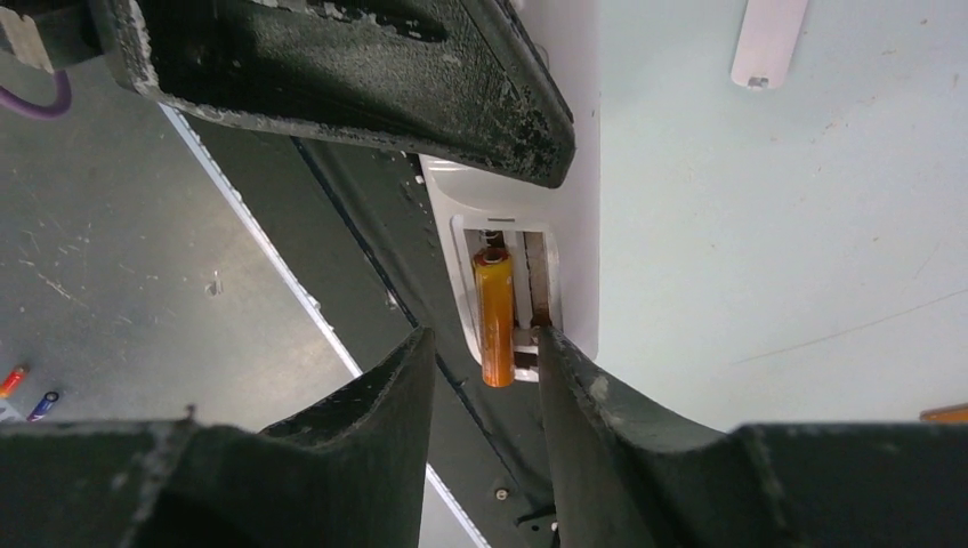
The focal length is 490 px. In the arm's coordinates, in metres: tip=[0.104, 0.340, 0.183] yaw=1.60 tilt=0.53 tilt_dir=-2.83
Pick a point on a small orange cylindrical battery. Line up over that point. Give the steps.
Small orange cylindrical battery: pixel (492, 262)
Going straight down, the gripper lands at: (486, 332)
Gap right in the picture ~ 0.003 m
Gap up in the picture ~ 0.026 m
Picture right, in the arm's axes = (cos(yaw), sin(yaw)) = (cos(1.60), sin(1.60)) = (-0.029, 1.000)
Picture up, in the arm's axes = (-sin(yaw), cos(yaw)) = (-1.000, -0.029)
Move = gap right * picture right + gap up * picture up = 0.003 * (-0.029, 1.000) + 0.026 * (-1.000, -0.029) = (-0.026, 0.002) m
Goal = tip + move = (0.104, 0.340) + (-0.026, 0.002) = (0.078, 0.342) m
Distance to move = sqrt((-0.026)**2 + 0.002**2) = 0.026 m
Lined up before moving (within 0.02 m)? 0.026 >= 0.02, so no
